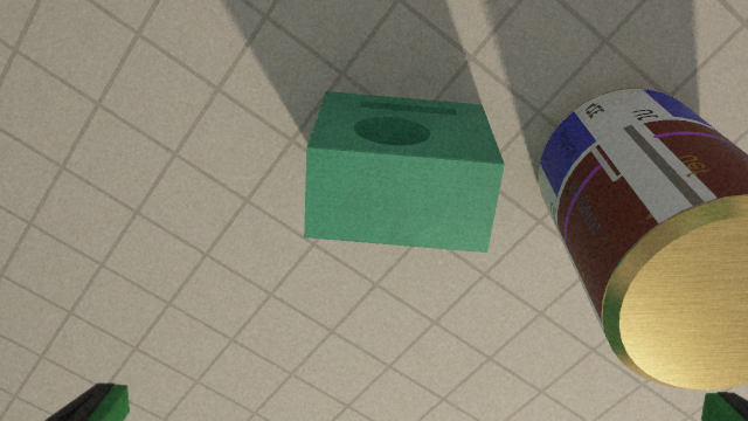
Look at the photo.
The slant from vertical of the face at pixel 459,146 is 0°.
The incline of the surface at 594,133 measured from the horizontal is 90°.
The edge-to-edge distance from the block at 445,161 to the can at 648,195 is 0.029 m.
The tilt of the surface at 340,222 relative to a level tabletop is 0°.
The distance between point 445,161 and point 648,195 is 0.067 m.
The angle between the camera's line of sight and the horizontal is 62°.
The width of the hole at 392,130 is 0.030 m.
